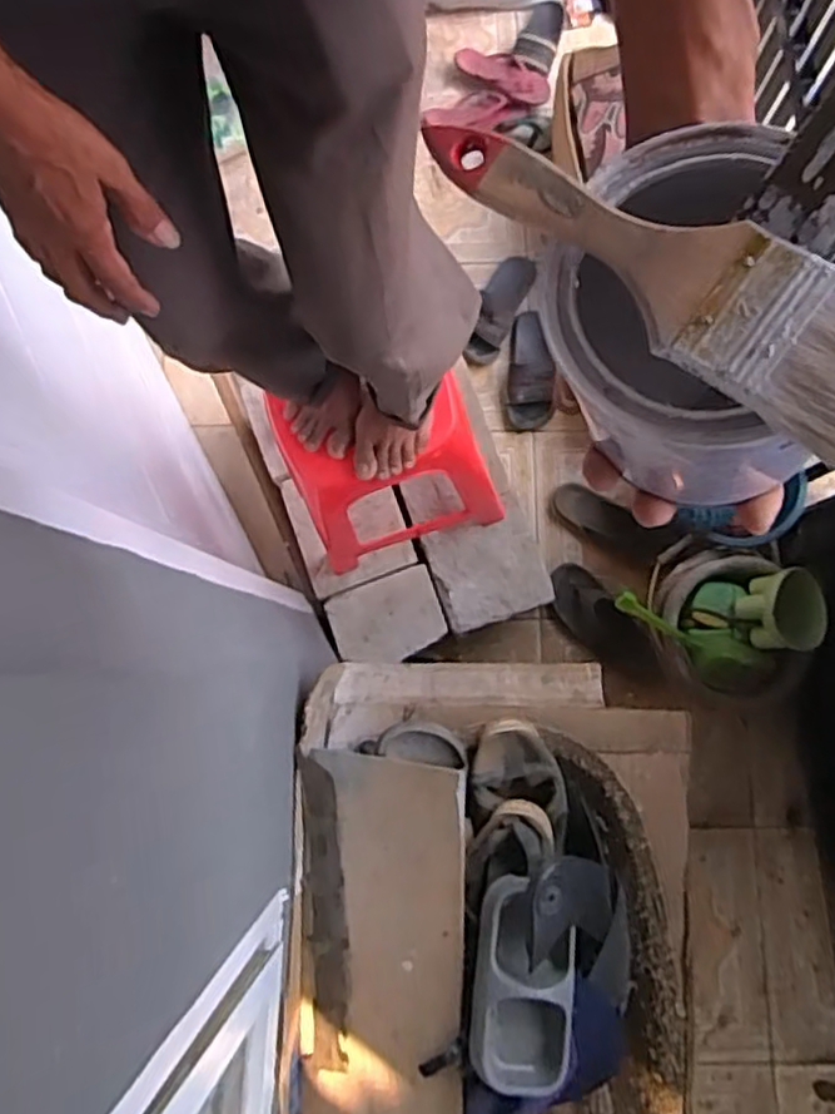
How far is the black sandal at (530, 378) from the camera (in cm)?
172.4
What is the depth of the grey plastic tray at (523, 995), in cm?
89.6
